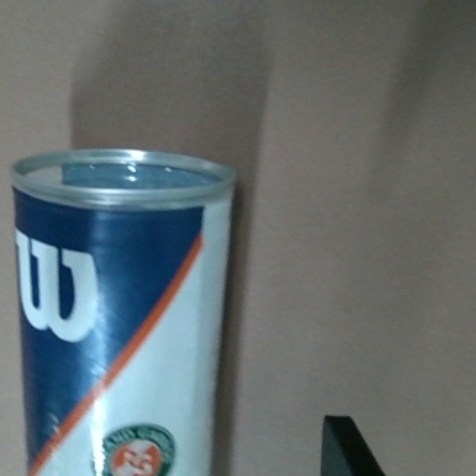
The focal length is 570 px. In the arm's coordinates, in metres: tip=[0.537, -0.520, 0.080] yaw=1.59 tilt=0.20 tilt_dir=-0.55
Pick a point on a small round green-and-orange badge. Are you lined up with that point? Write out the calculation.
Small round green-and-orange badge: pixel (137, 462)
Going straight down, the gripper lands at: (165, 411)
Error right in the picture: about -0.009 m
Error up in the picture: about -0.019 m
Picture right, in the arm's axes = (cos(yaw), sin(yaw)) = (cos(1.59), sin(1.59)) = (-0.019, 1.000)
Picture up, in the arm's axes = (-sin(yaw), cos(yaw)) = (-1.000, -0.019)
Move = error right * picture right + error up * picture up = -0.009 * (-0.019, 1.000) + (-0.019) * (-1.000, -0.019) = (0.019, -0.009) m
Goal = tip + move = (0.537, -0.520) + (0.019, -0.009) = (0.556, -0.529) m
Length of the move = sqrt(0.019^2 + (-0.009)^2) = 0.021 m
Lined up (within 0.02 m)? 0.021 >= 0.02, so no
